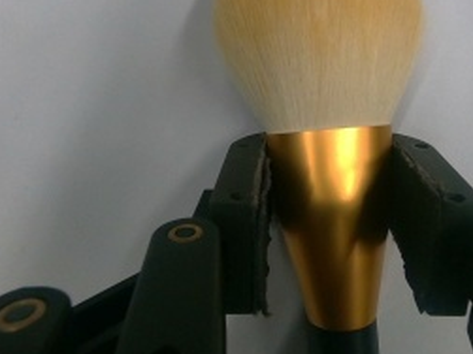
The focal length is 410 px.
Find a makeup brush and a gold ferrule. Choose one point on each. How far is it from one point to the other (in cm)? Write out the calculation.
Makeup brush: at (317, 12), depth ≈ 7.0 cm
Gold ferrule: at (328, 162), depth ≈ 7.9 cm
Difference in the image plane ≈ 2.6 cm
Depth difference = 7.9 - 7.0 = 0.9 cm
Distance = √(difference in the image plane² + depth difference²) = √(2.6² + 0.9²) = 2.8 cm
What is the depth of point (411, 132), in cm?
11.3
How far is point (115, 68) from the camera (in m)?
0.114
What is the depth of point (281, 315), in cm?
11.4
